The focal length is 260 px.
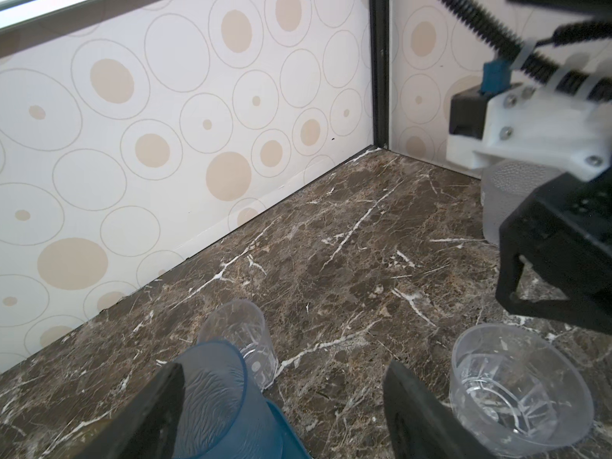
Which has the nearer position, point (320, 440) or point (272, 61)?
point (320, 440)

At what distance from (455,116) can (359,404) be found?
0.284 metres

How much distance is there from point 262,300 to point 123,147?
0.348 metres

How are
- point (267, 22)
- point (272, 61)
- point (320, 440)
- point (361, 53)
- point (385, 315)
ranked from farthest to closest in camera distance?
point (361, 53)
point (272, 61)
point (267, 22)
point (385, 315)
point (320, 440)

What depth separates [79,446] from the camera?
319 mm

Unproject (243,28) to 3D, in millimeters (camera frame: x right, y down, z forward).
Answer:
(-116, -342, 465)

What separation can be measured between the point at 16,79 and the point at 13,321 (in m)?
0.392

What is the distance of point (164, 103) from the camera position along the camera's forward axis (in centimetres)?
44.0

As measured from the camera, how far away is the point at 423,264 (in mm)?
416

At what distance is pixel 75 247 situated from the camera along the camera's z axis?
44.5 centimetres

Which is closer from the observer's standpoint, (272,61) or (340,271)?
(340,271)

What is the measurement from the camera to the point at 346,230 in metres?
0.505

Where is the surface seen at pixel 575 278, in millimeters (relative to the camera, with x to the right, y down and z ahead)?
(128, 22, 136)

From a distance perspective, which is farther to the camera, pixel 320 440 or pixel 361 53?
pixel 361 53

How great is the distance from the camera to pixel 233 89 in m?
0.498

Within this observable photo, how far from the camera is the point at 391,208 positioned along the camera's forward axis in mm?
523

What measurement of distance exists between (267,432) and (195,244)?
1.400ft

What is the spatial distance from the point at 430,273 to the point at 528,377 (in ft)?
0.519

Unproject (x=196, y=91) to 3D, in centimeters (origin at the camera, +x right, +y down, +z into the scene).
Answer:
(-20.3, -23.6, 46.2)

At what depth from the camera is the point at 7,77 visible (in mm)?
320

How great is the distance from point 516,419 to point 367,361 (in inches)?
5.48

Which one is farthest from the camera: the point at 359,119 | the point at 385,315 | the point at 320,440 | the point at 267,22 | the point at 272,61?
the point at 359,119

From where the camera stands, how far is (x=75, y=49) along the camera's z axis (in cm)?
34.9
